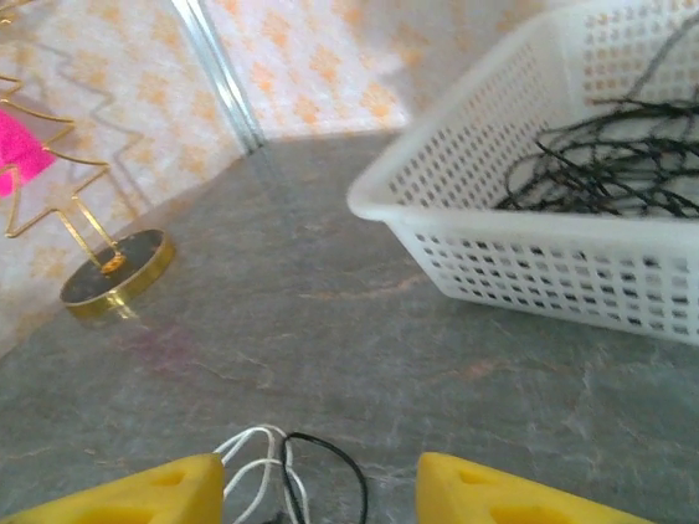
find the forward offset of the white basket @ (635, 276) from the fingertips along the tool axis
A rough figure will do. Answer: Around 14 cm to go.
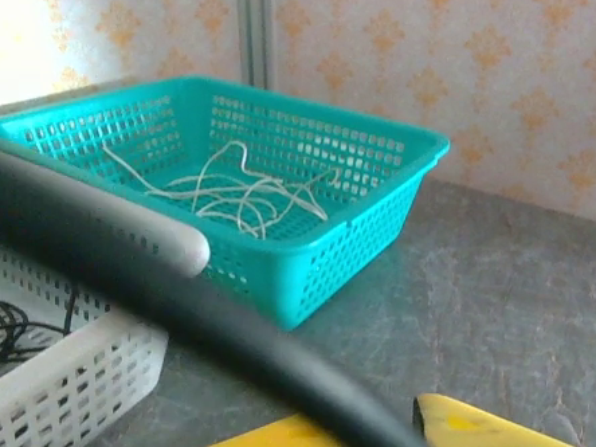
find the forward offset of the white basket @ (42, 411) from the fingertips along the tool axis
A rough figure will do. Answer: Around 11 cm to go.
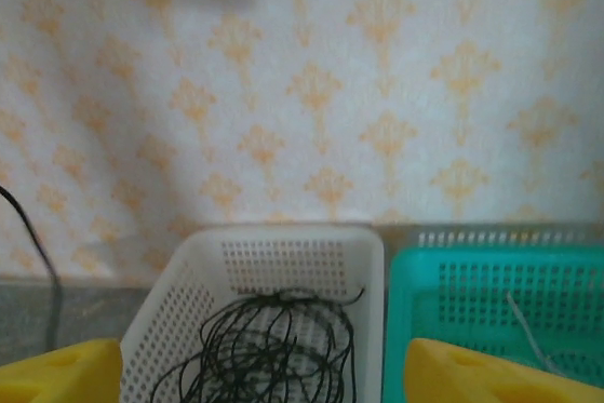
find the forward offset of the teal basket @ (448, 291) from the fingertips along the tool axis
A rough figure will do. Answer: Around 31 cm to go.
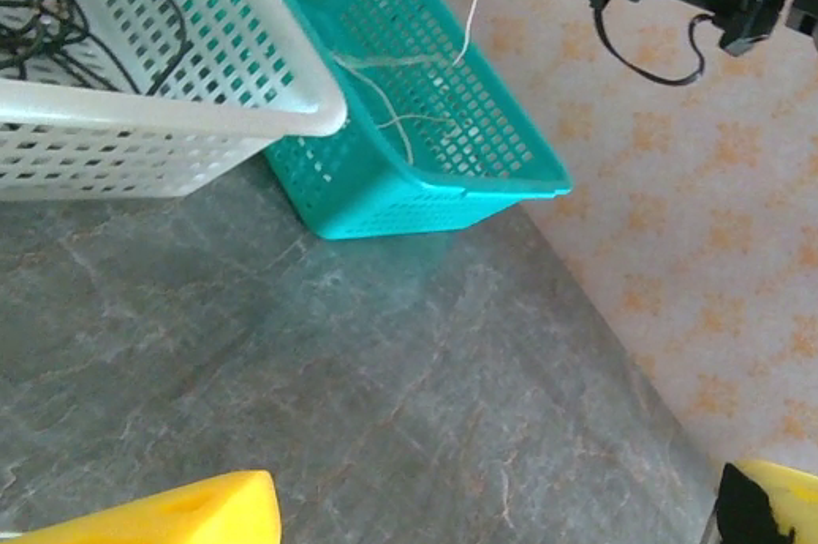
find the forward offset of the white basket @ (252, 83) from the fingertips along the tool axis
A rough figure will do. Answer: Around 29 cm to go.
